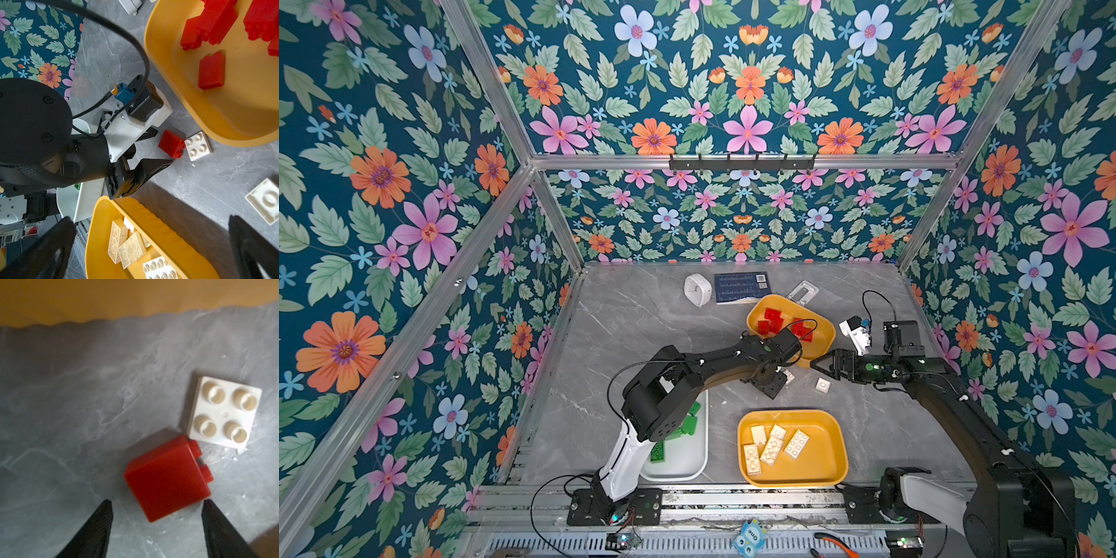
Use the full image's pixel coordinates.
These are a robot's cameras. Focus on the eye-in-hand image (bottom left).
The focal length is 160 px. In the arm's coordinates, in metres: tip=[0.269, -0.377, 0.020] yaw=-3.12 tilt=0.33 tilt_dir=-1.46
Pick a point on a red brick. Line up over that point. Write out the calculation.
Red brick: pixel (167, 479)
Where the gripper would land: (159, 509)
Error right in the picture ≈ 0.005 m
Error up in the picture ≈ 0.022 m
Picture right, in the arm's axes = (cos(yaw), sin(yaw)) = (cos(-3.12), sin(-3.12)) = (-1.000, -0.022)
Picture up, in the arm's axes = (-sin(yaw), cos(yaw)) = (0.022, -1.000)
Move = error right × picture right + error up × picture up = 0.005 × (-1.000, -0.022) + 0.022 × (0.022, -1.000) = (-0.005, -0.022) m
Goal = tip + move = (0.269, -0.377) + (-0.005, -0.022) = (0.264, -0.399) m
Distance to move = √((-0.005)² + (-0.022)²) = 0.023 m
Lined up already (within 0.02 m)? 0.023 ≥ 0.02, so no
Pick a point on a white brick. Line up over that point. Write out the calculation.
White brick: pixel (224, 411)
Where the gripper would land: (159, 509)
Error right in the picture ≈ 0.035 m
Error up in the picture ≈ 0.055 m
Picture right, in the arm's axes = (cos(yaw), sin(yaw)) = (cos(-3.12), sin(-3.12)) = (-1.000, -0.022)
Picture up, in the arm's axes = (-sin(yaw), cos(yaw)) = (0.022, -1.000)
Move = error right × picture right + error up × picture up = 0.035 × (-1.000, -0.022) + 0.055 × (0.022, -1.000) = (-0.034, -0.056) m
Goal = tip + move = (0.269, -0.377) + (-0.034, -0.056) = (0.235, -0.433) m
Distance to move = √((-0.034)² + (-0.056)²) = 0.066 m
Lined up already (within 0.02 m)? 0.066 ≥ 0.02, so no
